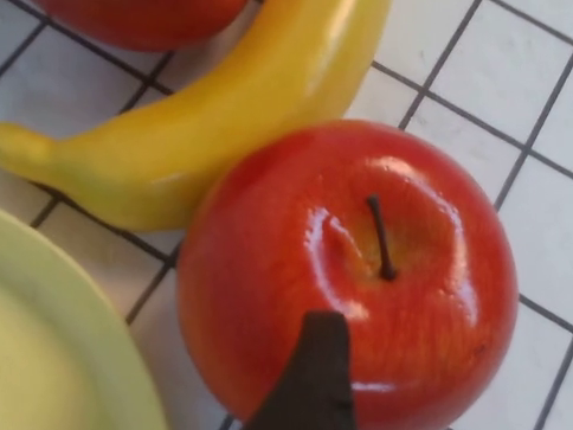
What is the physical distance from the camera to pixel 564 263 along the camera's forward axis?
0.730ft

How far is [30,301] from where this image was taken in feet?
0.666

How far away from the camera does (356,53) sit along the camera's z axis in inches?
8.14

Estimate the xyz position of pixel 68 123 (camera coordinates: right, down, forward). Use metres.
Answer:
(-0.068, -0.029, 0.225)

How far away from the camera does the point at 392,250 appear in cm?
15.5

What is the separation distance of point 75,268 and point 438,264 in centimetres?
10.0

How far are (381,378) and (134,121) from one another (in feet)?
0.325

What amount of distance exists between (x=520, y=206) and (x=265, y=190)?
10.6 cm

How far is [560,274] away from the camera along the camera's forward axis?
8.71 inches

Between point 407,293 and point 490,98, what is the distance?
11.2 centimetres

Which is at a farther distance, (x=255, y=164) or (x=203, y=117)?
(x=203, y=117)

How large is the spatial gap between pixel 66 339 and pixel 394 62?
136mm

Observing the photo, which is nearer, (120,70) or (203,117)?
(203,117)

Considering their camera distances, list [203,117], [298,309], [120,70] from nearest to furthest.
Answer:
[298,309] → [203,117] → [120,70]

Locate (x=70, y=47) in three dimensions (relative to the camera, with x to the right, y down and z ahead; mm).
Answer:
(-70, -54, 233)

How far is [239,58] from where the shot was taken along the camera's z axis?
20.1cm

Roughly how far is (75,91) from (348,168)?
0.111 meters

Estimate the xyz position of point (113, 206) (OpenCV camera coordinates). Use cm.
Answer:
(-4.8, -0.2, 19.8)

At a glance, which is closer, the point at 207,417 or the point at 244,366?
the point at 244,366

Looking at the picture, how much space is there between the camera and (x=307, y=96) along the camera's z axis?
19.8 centimetres

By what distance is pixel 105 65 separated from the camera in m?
0.232

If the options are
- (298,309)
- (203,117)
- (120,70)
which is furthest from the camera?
(120,70)

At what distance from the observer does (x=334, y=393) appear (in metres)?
0.089
